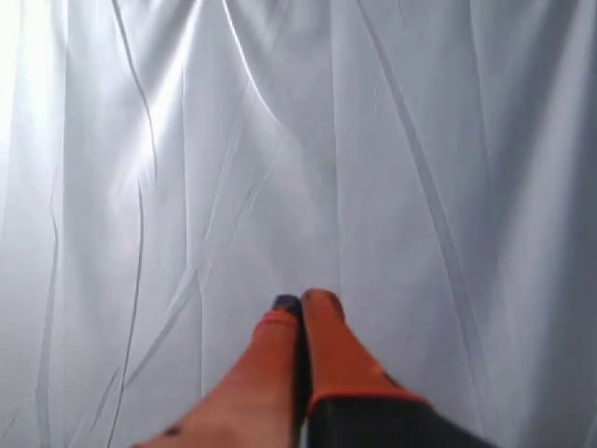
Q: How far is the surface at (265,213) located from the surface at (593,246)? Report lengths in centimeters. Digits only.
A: 50.7
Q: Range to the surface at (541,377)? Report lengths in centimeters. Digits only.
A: 70.0
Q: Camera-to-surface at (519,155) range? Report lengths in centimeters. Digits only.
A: 72.5
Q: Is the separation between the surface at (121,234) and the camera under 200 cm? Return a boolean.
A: true
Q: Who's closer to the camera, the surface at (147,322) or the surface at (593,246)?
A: surface at (593,246)
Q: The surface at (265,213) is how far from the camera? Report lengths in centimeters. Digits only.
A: 78.3
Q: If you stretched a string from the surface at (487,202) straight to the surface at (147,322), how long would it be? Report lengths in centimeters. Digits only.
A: 60.1
